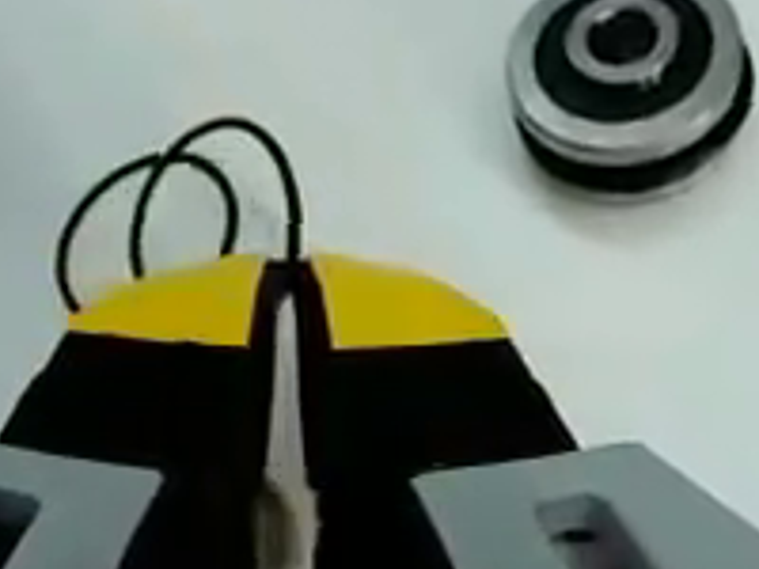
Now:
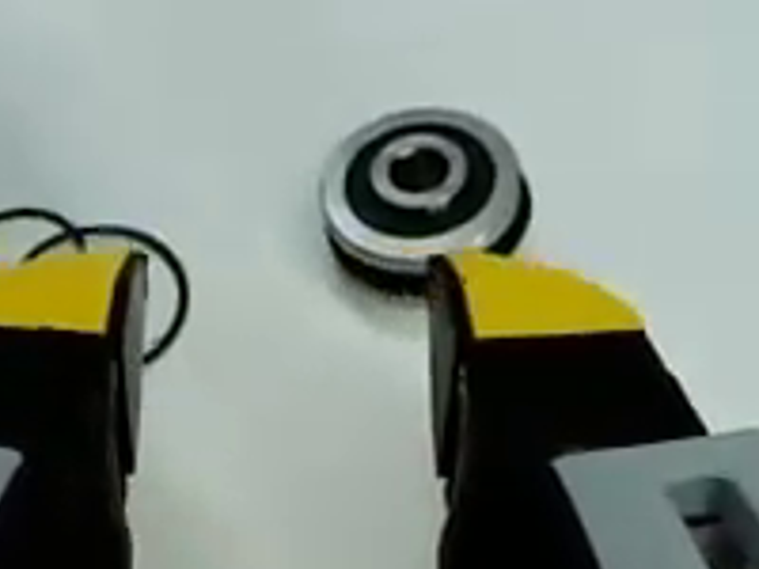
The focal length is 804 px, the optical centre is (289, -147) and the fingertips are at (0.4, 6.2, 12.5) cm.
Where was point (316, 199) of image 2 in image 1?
[504, 82]
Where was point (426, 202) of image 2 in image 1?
[635, 76]
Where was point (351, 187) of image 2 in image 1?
[542, 65]
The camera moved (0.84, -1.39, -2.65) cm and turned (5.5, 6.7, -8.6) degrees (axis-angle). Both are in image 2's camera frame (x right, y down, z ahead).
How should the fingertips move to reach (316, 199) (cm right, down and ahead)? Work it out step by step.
Same point in image 1: (504, 82)
Lens distortion: too large to triangulate
Depth ≈ 17.5 cm
Right of the camera ≈ 0.6 cm
Down from the camera ≈ 8.0 cm
From the fingertips = (right, down, depth) - fingertips = (0.6, 8.0, 17.5) - (0.4, 6.2, 12.5) = (0.2, 1.8, 5.0) cm
Between the fingers? no
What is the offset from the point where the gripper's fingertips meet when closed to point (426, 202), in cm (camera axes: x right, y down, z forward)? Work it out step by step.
Same point in image 1: (635, 76)
Lens distortion: too large to triangulate
Depth ≈ 14.7 cm
Right of the camera ≈ 2.7 cm
Down from the camera ≈ 6.9 cm
From the fingertips = (right, down, depth) - fingertips = (2.7, 6.9, 14.7) - (0.4, 6.2, 12.5) = (2.3, 0.7, 2.2) cm
Between the fingers? no
